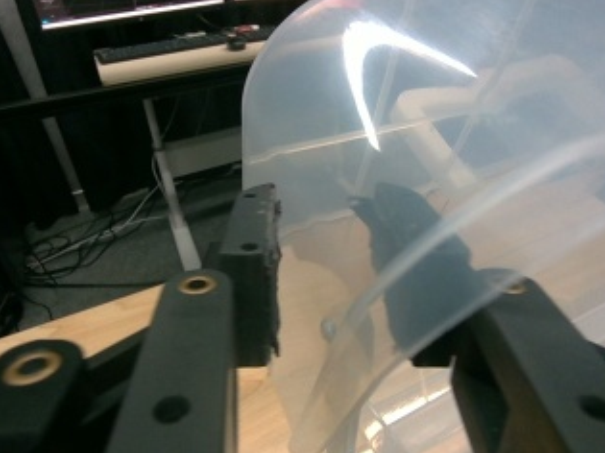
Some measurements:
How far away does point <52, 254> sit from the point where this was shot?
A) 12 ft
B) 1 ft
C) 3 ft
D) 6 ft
D
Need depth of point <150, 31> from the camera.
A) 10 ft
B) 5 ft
B
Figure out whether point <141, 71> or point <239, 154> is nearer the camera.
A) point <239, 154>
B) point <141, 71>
B
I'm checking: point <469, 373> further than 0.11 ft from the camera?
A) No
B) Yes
B
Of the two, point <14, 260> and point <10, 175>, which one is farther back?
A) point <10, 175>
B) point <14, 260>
A
